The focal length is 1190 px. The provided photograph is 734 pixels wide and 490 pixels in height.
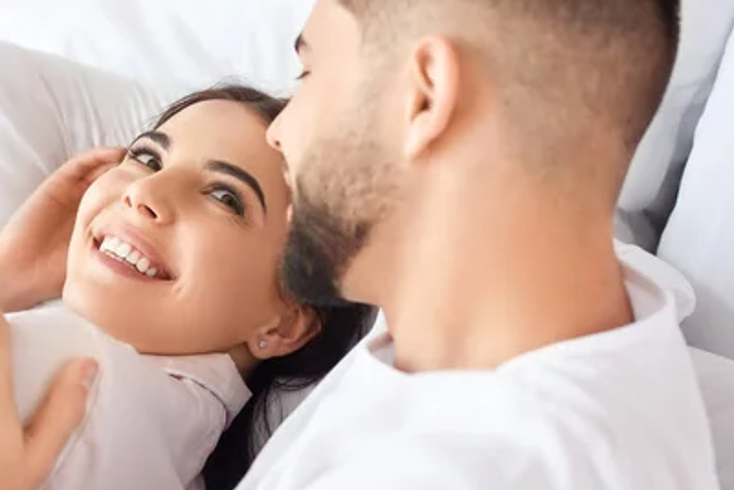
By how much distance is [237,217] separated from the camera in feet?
3.78

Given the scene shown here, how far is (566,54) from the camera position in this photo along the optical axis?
75 centimetres

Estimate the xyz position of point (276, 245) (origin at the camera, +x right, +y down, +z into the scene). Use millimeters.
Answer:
(-89, 0, 1166)

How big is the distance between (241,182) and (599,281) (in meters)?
0.46

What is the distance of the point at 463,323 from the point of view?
2.68ft

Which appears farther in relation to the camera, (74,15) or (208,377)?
(74,15)

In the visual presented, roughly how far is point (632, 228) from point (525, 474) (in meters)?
0.63

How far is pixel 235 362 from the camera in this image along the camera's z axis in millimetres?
1223

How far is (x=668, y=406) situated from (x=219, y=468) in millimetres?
589

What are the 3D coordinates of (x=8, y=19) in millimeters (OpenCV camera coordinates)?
(-494, -311, 1634)

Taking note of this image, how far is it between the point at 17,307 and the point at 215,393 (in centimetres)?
27

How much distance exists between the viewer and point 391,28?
0.80 meters

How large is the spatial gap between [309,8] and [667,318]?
2.37ft

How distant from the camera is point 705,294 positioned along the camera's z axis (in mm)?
1110

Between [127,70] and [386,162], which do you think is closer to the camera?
[386,162]

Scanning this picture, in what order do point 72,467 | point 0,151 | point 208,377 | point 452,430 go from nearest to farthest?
point 452,430 < point 72,467 < point 208,377 < point 0,151

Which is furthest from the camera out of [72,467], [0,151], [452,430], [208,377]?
[0,151]

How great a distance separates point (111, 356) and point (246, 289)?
174mm

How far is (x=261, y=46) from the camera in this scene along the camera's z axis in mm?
1438

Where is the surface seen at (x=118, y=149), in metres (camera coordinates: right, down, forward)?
(-0.28, -0.11, 1.32)

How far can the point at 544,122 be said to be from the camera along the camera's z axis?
76 centimetres

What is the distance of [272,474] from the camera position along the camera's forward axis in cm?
91

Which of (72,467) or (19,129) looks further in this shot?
(19,129)
